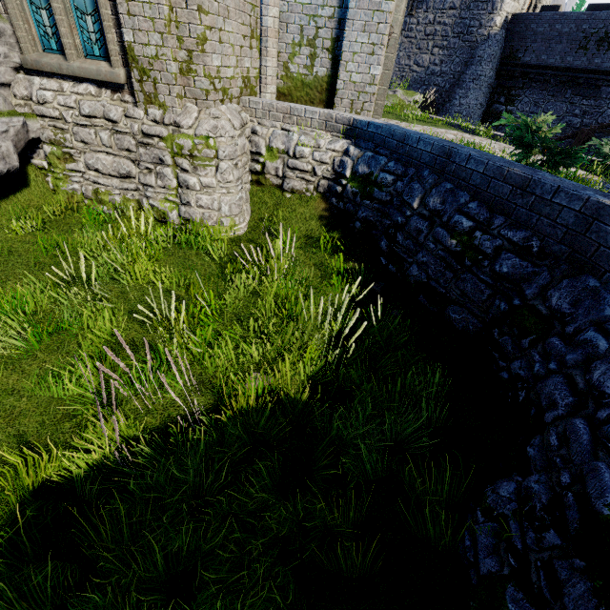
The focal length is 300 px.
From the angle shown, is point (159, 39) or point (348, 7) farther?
point (348, 7)

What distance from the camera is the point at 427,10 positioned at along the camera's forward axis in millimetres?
22234

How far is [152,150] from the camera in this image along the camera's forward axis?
6.52 meters

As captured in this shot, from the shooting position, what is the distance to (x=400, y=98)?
16.3 m

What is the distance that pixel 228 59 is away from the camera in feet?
20.9

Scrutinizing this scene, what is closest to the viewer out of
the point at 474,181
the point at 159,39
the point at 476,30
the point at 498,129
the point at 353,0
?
the point at 474,181

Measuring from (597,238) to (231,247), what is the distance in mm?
6014

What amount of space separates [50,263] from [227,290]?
10.9ft

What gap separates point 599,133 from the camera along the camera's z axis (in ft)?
63.2

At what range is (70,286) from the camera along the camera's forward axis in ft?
17.2

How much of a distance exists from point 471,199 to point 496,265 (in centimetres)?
119

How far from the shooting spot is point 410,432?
3.53 meters

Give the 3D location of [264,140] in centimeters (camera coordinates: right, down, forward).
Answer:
(-95, -385, 714)

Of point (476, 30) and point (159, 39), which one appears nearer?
point (159, 39)

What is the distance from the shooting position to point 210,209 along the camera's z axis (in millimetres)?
6852

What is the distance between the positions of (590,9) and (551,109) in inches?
275

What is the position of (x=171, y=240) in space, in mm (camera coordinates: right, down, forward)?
(-2859, -1374, 6512)

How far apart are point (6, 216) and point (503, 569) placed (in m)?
9.80

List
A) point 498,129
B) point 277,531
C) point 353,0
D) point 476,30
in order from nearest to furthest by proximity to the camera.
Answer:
point 277,531, point 353,0, point 476,30, point 498,129

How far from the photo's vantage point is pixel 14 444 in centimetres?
320

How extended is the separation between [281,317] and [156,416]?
7.73ft

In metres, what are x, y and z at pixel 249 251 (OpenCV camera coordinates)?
(-1.24, -1.20, 6.80)

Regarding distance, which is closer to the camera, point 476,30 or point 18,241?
point 18,241
